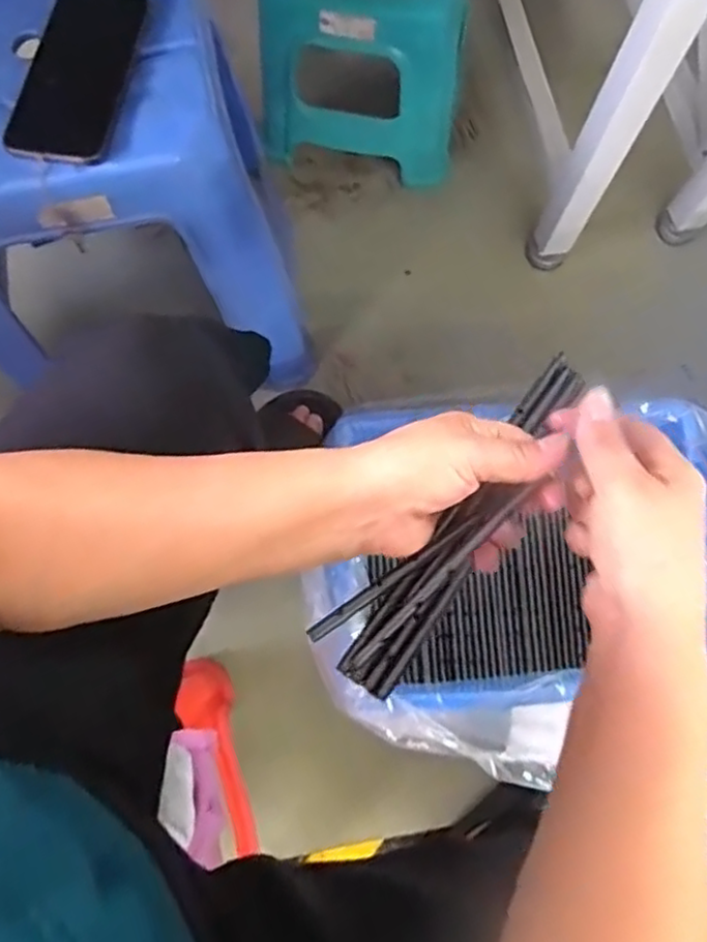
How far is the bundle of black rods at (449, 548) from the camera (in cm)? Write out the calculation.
Edges: (585, 392), (337, 669)
Actual span ≈ 21.1 cm
Span in pixels = √((585 - 337)² + (669 - 392)²) = 372 px
Focal length ≈ 680 px
Distance = focal length · actual span / span in pixels = 680 · 21.1 / 372 = 38.6 cm
